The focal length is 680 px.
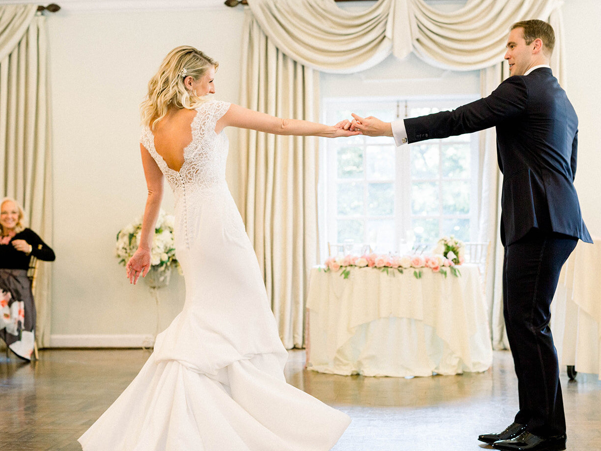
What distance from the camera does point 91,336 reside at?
6.82 m

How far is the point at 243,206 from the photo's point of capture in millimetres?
6670

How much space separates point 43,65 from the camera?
6911mm

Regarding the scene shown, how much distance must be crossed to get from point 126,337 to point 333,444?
4647mm

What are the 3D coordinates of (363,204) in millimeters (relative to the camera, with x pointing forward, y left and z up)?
(6938, -651, 218)

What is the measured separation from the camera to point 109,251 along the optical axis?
688 centimetres

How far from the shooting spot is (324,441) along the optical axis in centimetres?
254

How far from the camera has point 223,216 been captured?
2711 mm

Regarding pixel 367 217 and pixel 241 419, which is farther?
pixel 367 217

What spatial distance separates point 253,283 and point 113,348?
4.46 metres

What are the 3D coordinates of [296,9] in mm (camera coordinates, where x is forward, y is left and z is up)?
(6566, 37, 2085)

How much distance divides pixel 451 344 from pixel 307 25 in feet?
11.2

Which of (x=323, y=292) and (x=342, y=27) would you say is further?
(x=342, y=27)

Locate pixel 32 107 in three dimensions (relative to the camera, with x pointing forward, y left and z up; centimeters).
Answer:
(686, 268, 118)

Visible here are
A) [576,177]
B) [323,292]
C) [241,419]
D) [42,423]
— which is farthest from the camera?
[576,177]

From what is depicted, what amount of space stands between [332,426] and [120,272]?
187 inches

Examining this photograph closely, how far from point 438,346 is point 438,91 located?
2.82 metres

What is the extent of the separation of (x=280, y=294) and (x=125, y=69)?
9.07 ft

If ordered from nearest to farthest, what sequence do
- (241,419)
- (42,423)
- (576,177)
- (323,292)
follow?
1. (241,419)
2. (42,423)
3. (323,292)
4. (576,177)

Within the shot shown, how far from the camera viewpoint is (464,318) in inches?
192

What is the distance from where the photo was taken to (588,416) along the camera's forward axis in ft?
11.8

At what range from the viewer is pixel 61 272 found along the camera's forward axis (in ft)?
22.7

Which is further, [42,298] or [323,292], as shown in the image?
[42,298]
